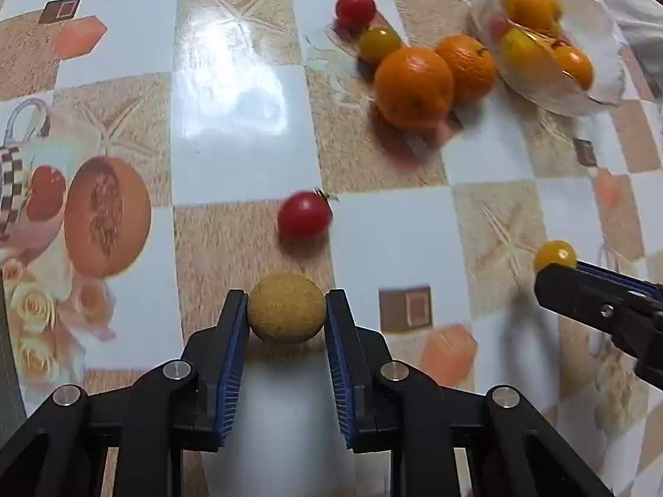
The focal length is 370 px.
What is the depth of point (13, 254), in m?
0.13
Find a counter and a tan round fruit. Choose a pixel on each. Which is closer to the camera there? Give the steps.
Counter: pixel (236, 98), depth ≈ 16.3 cm
Tan round fruit: pixel (287, 307), depth ≈ 10.7 cm
Compare the depths: 10.7 < 16.3
Answer: tan round fruit
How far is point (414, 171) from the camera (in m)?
0.17
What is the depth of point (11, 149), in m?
0.14
